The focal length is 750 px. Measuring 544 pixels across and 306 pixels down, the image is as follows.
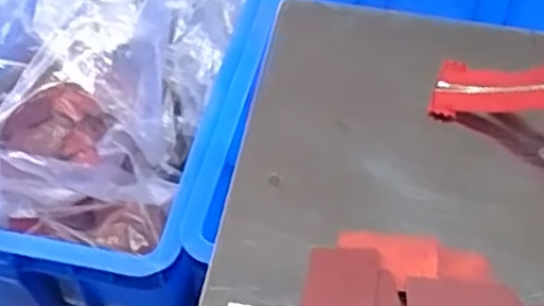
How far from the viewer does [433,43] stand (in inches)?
18.45

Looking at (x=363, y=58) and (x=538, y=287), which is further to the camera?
(x=363, y=58)

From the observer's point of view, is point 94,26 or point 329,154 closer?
point 329,154

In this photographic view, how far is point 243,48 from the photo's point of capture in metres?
0.724

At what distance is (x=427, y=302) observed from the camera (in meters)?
0.356

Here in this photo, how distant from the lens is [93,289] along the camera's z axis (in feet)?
2.096

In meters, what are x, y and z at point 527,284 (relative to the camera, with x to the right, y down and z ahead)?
(0.129, 0.066, 0.368)

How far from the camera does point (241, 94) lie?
0.666 m

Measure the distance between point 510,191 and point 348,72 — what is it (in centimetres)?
12.3

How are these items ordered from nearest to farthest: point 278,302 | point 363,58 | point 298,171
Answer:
point 278,302
point 298,171
point 363,58

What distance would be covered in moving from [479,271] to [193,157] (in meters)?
0.357

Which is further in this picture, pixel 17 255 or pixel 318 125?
pixel 17 255

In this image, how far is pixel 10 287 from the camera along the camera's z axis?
640mm

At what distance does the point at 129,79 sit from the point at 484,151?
414 mm

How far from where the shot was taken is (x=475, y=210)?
15.66 inches

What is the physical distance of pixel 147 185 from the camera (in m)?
0.673

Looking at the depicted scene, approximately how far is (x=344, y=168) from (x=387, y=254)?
2.39 inches

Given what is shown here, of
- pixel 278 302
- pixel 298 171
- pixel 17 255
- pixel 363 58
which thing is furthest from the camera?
pixel 17 255

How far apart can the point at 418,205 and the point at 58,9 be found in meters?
0.454

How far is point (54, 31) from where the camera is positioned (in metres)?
0.731

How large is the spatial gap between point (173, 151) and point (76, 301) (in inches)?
7.09

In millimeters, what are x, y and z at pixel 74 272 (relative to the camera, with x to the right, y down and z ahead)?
(-159, 97, 611)

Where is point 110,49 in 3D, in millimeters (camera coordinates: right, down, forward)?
(-155, -99, 739)
